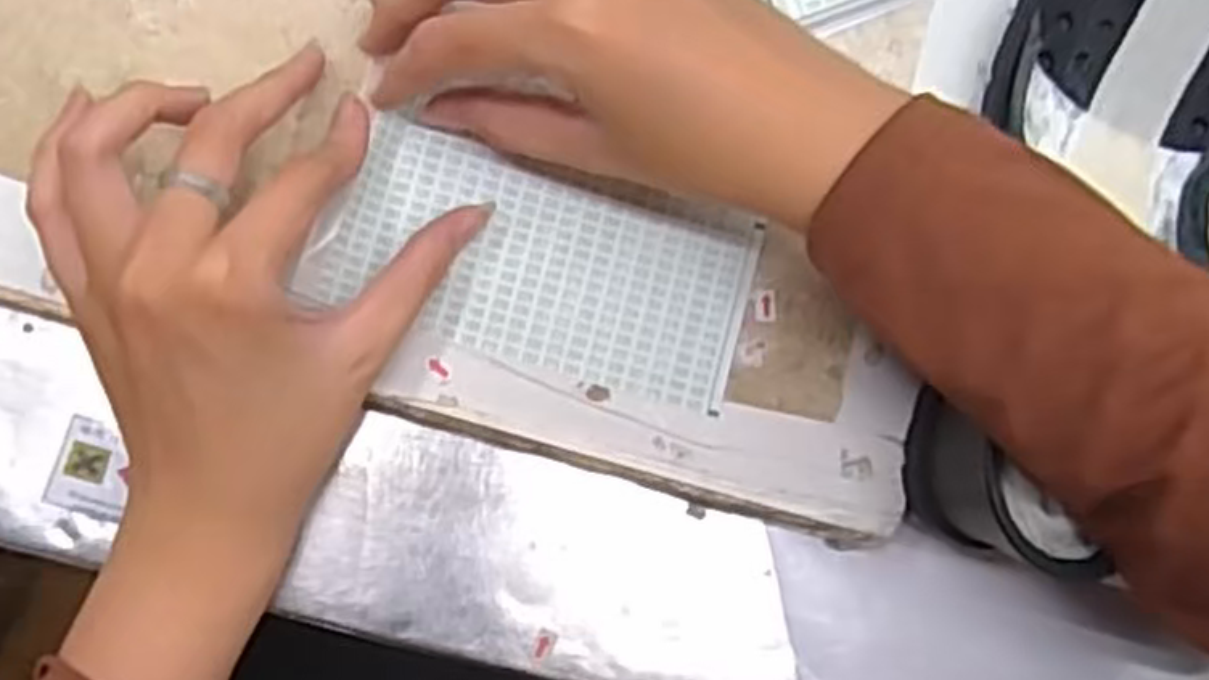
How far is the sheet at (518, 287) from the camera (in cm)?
38.9
